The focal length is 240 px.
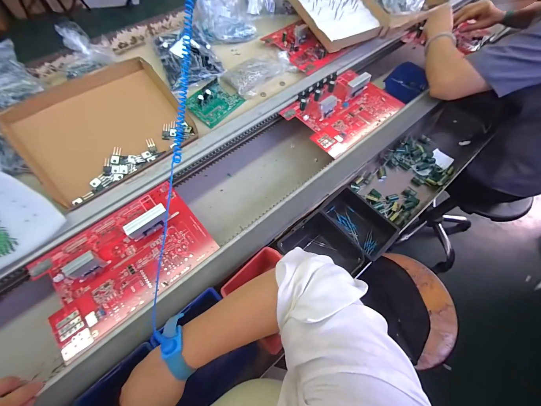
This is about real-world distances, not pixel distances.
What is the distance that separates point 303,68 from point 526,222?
1.779 m

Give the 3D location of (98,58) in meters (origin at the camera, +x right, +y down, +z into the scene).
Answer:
(-0.460, -0.386, 0.645)

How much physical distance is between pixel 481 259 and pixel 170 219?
178.1cm

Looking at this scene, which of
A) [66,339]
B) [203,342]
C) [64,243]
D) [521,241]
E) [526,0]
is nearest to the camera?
[203,342]

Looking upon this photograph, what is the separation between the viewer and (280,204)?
19.64 inches

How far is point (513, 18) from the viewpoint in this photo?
2.421ft

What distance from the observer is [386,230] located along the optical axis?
1.746ft

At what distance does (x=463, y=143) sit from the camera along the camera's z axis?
677 mm

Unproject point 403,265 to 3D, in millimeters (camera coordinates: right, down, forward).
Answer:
(403, 188, 731)

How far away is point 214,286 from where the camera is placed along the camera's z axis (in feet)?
1.375

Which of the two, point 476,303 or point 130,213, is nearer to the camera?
point 130,213

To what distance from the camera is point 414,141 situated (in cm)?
66.3

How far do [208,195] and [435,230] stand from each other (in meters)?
1.201

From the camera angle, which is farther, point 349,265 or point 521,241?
point 521,241

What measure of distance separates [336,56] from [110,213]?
2.446 ft

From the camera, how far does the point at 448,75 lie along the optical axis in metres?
0.598

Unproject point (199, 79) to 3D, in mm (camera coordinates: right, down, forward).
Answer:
(-198, -342, 668)

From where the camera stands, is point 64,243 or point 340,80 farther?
point 340,80

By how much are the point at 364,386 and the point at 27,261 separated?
1.923 feet

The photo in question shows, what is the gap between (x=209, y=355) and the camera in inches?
11.74

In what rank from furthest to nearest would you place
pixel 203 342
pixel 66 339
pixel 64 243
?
1. pixel 64 243
2. pixel 66 339
3. pixel 203 342

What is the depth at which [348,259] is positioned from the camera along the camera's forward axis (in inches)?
19.34

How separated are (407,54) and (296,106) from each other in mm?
651
